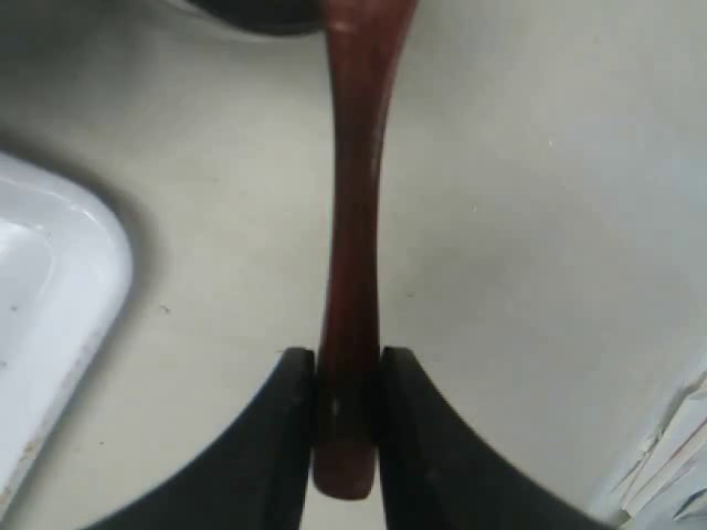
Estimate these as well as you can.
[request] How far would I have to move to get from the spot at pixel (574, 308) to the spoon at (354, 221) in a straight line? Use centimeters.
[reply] distance from the spot at pixel (574, 308) to the spoon at (354, 221) is roughly 27.9 centimetres
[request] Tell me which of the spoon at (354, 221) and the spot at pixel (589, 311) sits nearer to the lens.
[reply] Comparing the spoon at (354, 221) with the spot at pixel (589, 311), the nearer to the camera is the spoon at (354, 221).
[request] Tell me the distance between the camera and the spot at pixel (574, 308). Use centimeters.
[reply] The distance between the lens and the spot at pixel (574, 308) is 34.0 centimetres.
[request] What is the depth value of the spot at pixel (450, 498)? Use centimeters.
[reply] The distance from the camera to the spot at pixel (450, 498) is 6.5 centimetres.
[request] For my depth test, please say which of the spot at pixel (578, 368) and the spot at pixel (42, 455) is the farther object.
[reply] Between the spot at pixel (578, 368) and the spot at pixel (42, 455), the object deeper in the scene is the spot at pixel (578, 368).
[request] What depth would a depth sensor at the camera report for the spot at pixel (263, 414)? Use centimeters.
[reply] The spot at pixel (263, 414) lies at roughly 8.7 centimetres from the camera.
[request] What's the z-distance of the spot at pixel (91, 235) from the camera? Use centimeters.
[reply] Relative to the camera, the spot at pixel (91, 235) sits at a depth of 15.9 centimetres.
